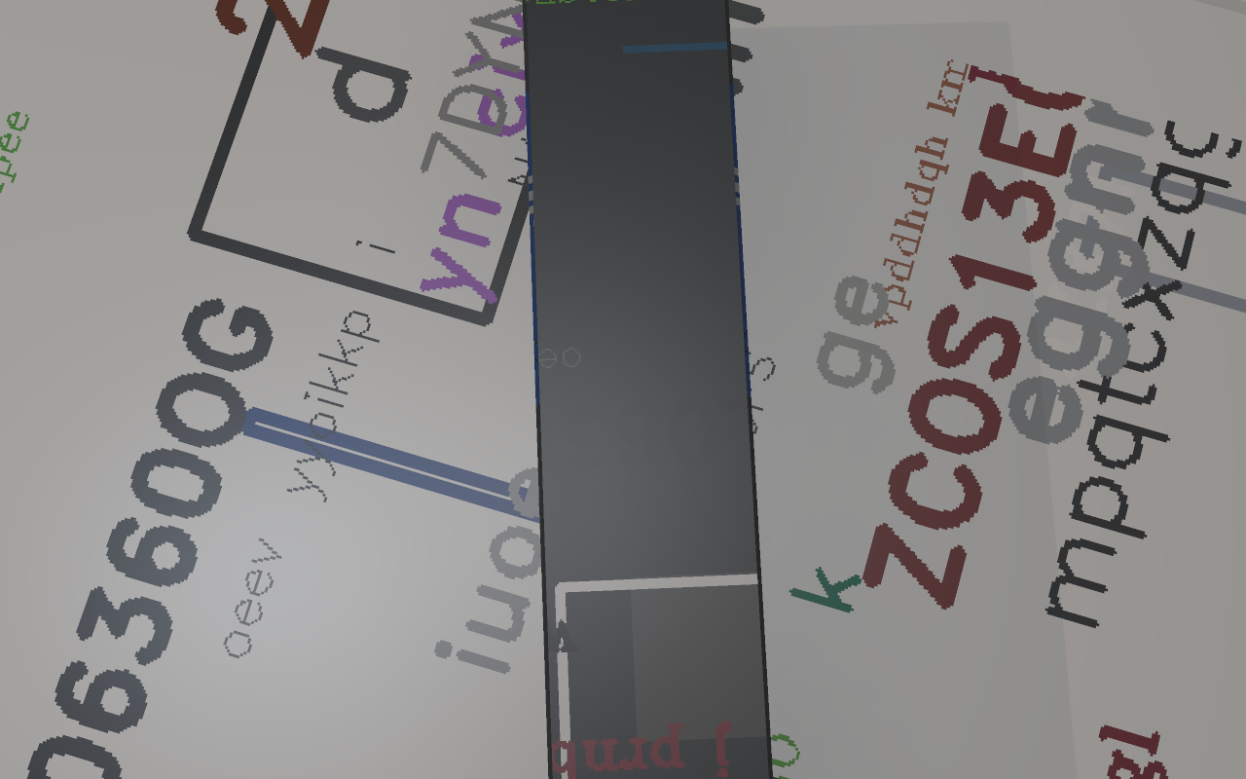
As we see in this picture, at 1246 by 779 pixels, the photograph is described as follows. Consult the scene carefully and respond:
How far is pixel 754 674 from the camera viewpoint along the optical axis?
298 millimetres

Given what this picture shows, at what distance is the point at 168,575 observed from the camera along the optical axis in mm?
344

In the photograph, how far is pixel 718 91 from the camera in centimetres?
31.8

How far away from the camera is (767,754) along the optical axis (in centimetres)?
29.6

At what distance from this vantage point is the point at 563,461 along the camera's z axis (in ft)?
1.001

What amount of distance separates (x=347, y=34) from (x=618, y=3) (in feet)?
0.243

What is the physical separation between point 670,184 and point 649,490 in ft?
0.188

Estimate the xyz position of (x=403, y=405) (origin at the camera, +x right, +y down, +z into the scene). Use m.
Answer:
(-0.046, 0.003, 0.351)

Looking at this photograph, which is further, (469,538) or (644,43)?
(469,538)

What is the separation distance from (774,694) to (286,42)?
0.567 feet

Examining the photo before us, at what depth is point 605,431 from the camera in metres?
0.306

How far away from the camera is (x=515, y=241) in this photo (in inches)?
14.07

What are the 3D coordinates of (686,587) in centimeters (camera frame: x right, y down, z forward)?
(1.1, 3.5, 30.1)

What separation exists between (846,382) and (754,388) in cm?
1.9

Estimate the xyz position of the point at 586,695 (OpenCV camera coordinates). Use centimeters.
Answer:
(-0.6, 5.4, 29.8)

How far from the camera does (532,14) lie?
32.1cm

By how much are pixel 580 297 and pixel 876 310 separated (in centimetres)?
7.5

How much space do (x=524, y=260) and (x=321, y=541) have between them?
72 mm

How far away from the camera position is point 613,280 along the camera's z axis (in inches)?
12.26

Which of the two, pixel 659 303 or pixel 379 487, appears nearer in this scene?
pixel 659 303

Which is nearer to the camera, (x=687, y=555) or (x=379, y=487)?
(x=687, y=555)
